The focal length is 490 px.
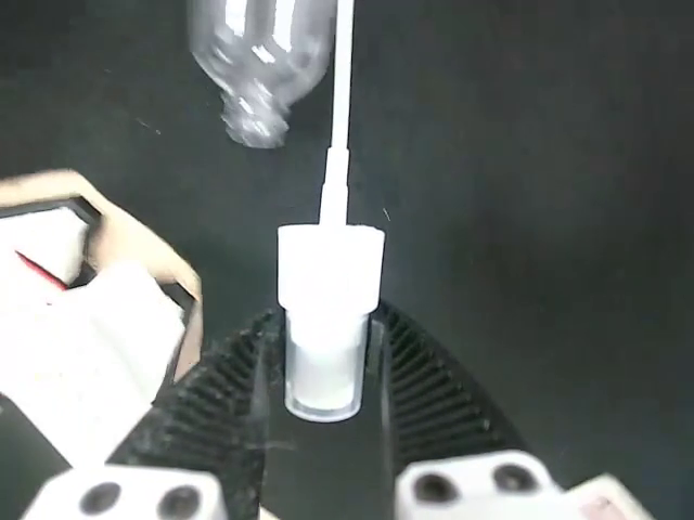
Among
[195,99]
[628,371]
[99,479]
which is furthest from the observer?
[628,371]

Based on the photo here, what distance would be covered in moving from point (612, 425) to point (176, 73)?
0.265 meters

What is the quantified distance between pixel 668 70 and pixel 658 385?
15.3 cm

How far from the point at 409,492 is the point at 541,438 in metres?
0.217

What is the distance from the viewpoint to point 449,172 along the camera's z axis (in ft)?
0.652

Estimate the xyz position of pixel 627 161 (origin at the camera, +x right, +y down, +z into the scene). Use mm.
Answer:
(114, -37, 197)

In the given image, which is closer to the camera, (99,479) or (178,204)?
(99,479)

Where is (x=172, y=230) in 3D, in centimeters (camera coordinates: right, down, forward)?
(-7.0, -1.0, 20.8)

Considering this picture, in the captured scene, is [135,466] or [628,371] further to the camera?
[628,371]

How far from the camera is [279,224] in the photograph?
8.15 inches

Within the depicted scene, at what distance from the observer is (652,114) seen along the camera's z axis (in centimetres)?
18.9

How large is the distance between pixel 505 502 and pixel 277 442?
20.4 cm

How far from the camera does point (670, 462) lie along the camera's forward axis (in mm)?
270

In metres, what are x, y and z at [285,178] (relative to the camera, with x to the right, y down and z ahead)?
(-0.022, -0.031, 0.198)

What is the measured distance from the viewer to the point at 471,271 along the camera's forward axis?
0.218m

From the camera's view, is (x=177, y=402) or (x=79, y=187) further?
(x=79, y=187)

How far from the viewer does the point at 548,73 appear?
18.2cm

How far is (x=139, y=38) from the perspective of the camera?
17.4cm

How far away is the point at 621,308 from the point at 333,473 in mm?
169

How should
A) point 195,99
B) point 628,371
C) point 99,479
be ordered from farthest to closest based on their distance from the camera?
1. point 628,371
2. point 195,99
3. point 99,479

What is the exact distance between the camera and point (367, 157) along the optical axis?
0.195m

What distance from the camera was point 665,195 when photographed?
0.203m

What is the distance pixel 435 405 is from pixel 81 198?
0.561 ft
